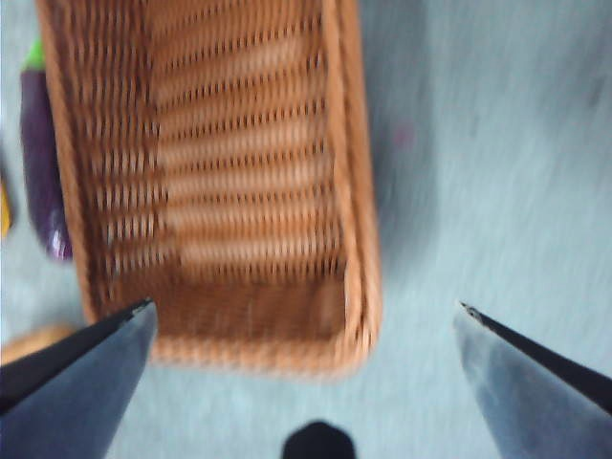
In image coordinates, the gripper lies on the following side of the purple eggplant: right.
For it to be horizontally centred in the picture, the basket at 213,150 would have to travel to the right.
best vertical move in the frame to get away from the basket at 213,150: down
